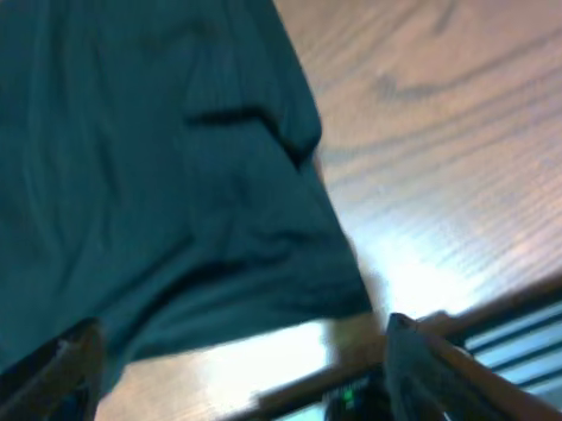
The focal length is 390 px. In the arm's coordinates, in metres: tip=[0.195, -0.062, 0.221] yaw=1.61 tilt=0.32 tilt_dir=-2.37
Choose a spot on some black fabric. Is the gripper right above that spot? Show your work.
Black fabric: at (95, 188)
Spot straight below the gripper: (305, 196)
Gap right in the image ≈ -0.196 m
Gap up in the image ≈ -0.002 m
Image right, in the arm's axes = (cos(yaw), sin(yaw)) = (cos(1.61), sin(1.61)) = (-0.039, 0.999)
Image up, in the arm's axes = (-sin(yaw), cos(yaw)) = (-0.999, -0.039)
Move = gap right · image right + gap up · image up = -0.196 · (-0.039, 0.999) + (-0.002) · (-0.999, -0.039) = (0.010, -0.196) m
New position = tip + move = (0.195, -0.062) + (0.010, -0.196) = (0.205, -0.258) m
Distance to move = √(0.010² + (-0.196)²) = 0.196 m
Lined up (within 0.02 m)? 0.196 ≥ 0.02, so no
